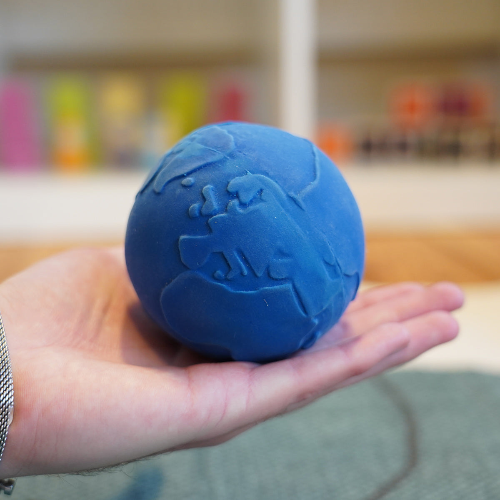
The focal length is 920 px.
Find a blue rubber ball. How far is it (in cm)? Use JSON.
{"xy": [245, 243], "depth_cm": 34.8}
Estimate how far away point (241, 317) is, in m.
0.353
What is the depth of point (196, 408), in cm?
33.3
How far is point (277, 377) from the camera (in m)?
0.348
